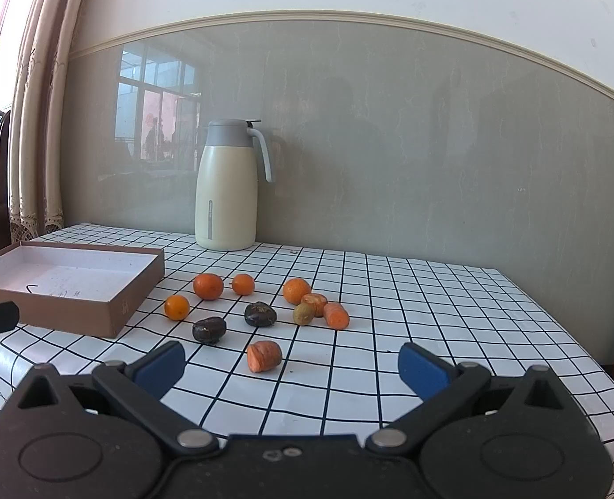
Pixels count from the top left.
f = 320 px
From where this photo was taken, how far away is the small greenish fruit at (302, 313)? [centimeters] Roughly is fine.

40

camera to the cream flask at (225, 191) distance pls
[centimeters] Roughly is fine.

64

Where along the depth axis is the spot at pixel (213, 400), counting from the camera? [centimeters] Roughly is fine.

26

The checked tablecloth at (389, 301) — depth? [centimeters] Roughly is fine.

50

Report the depth value at the shallow cardboard box at (124, 306). [centimeters] Roughly is fine.

35

Please verify whether the lens is less than 30 cm from the spot at pixel (362, 135).

nope

